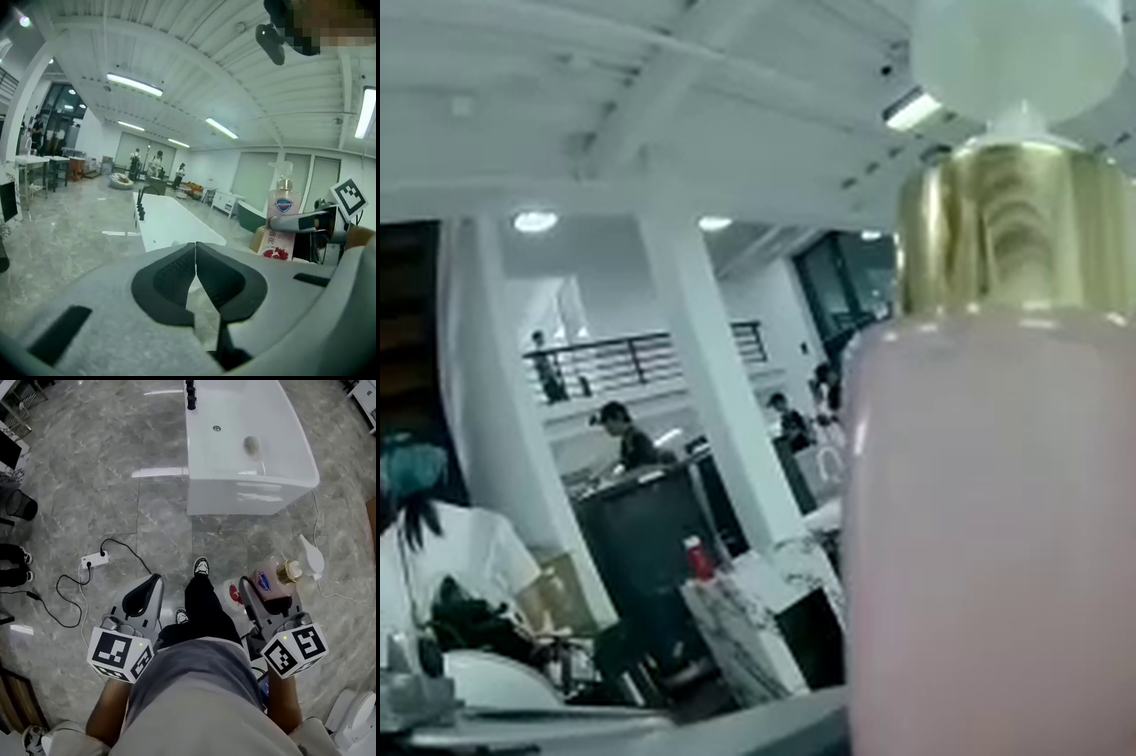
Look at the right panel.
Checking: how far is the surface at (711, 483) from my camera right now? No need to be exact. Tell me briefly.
The estimated depth of the surface at (711, 483) from the camera is 325 centimetres.
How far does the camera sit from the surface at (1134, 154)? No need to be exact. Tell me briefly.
The surface at (1134, 154) has a depth from the camera of 407 centimetres.
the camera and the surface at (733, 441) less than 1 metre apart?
no
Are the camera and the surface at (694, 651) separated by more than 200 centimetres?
yes
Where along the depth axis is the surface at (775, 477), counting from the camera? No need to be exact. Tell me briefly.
The surface at (775, 477) sits 283 centimetres from the camera.
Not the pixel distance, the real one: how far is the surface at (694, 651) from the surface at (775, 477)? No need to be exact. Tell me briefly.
Measured in 3D, the distance from the surface at (694, 651) to the surface at (775, 477) is 93 centimetres.
